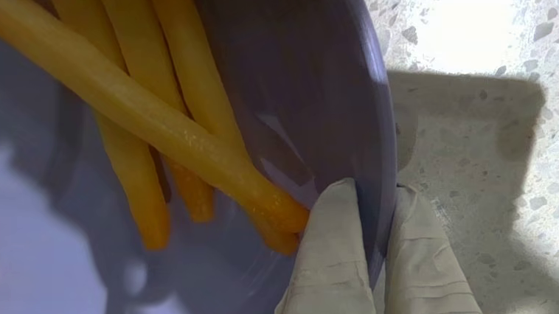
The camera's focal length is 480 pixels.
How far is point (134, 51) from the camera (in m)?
0.122
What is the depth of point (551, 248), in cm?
14.7
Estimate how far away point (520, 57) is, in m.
0.119
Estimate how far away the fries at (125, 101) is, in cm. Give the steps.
Physical size ≈ 1.2 cm
Endpoints: (112, 120), (139, 84)
Size in the image = √((139 - 112)² + (120 - 84)²) = 45 px
Depth = focal length × physical size / size in the image = 480 × 1.2 / 45 = 12.8 cm
